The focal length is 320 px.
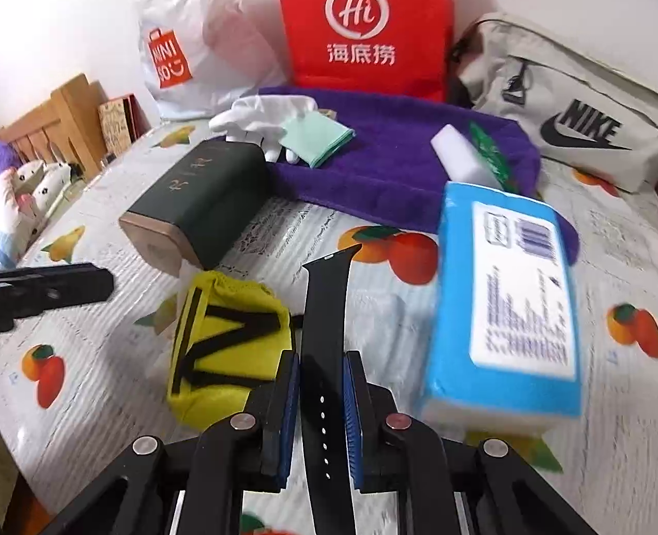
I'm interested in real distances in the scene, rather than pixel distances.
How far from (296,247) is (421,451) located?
0.712 ft

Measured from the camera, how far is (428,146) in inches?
13.67

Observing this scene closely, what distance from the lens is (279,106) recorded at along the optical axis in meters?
0.32

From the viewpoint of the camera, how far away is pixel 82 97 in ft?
2.05

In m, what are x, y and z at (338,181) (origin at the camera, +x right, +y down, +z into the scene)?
(0.009, -0.073, 0.265)

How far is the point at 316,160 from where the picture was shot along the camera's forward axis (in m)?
0.32

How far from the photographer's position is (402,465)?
61mm

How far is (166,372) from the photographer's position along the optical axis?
19.8 centimetres

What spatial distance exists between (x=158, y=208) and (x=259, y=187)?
9.5 centimetres

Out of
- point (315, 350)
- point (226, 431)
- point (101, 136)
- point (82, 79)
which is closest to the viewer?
point (226, 431)

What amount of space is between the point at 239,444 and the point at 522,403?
0.12 metres

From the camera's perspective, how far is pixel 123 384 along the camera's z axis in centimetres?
19.2

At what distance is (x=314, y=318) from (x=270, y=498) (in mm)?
116

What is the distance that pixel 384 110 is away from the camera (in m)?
0.39

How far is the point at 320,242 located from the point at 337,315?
148 mm

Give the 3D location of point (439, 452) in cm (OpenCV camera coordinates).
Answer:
(2.6, 4.2, 6.1)

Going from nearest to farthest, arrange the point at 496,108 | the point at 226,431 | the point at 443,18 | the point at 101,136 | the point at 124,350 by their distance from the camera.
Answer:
the point at 226,431 < the point at 124,350 < the point at 443,18 < the point at 496,108 < the point at 101,136

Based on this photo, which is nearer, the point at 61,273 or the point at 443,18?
the point at 61,273

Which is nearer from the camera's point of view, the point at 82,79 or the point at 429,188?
the point at 429,188

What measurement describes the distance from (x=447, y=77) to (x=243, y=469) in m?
0.47

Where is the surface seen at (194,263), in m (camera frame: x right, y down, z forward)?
(-0.103, -0.004, 0.230)

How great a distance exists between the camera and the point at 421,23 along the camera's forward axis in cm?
29.7
